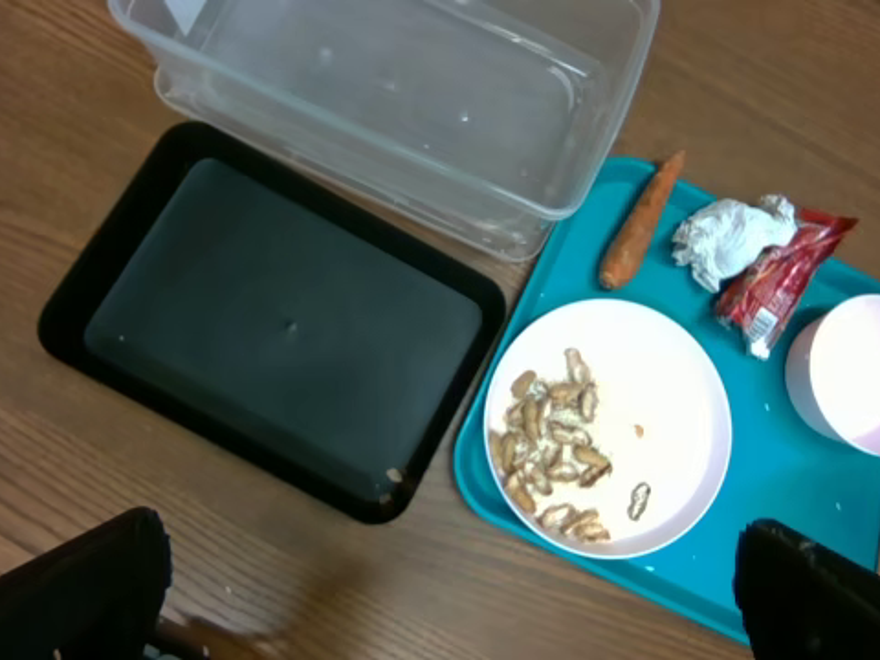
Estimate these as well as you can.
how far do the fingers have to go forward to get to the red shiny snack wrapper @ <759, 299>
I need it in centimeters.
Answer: The red shiny snack wrapper @ <759, 299>: 34.8 cm.
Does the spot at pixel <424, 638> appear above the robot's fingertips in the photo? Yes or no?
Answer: No.
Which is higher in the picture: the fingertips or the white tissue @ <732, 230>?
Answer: The white tissue @ <732, 230> is higher in the picture.
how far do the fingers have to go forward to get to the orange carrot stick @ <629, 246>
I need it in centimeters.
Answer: The orange carrot stick @ <629, 246>: 35.9 cm.
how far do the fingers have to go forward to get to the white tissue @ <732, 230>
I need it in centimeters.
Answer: The white tissue @ <732, 230>: 36.4 cm.
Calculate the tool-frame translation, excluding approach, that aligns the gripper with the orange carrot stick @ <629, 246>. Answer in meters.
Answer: To line the gripper up with the orange carrot stick @ <629, 246> in its own frame, it should move 0.132 m to the right and 0.067 m down.
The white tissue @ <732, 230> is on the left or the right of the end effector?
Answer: Right, judging by the image.
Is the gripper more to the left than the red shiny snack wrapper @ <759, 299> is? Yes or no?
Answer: Yes.
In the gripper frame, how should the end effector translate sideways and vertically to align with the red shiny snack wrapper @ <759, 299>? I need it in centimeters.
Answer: Move 23.4 cm to the right and 10.5 cm down.
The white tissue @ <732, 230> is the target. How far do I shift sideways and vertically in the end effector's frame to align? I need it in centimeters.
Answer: Aligning the claw with the white tissue @ <732, 230> in the tool frame takes 20.9 cm to the right and 5.5 cm down.
